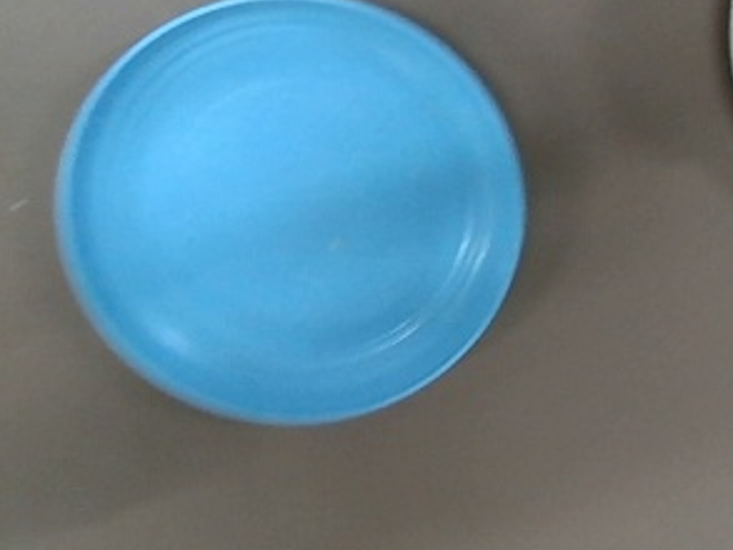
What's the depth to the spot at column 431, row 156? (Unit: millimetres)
433 mm

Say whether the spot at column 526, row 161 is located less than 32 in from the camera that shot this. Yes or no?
Yes

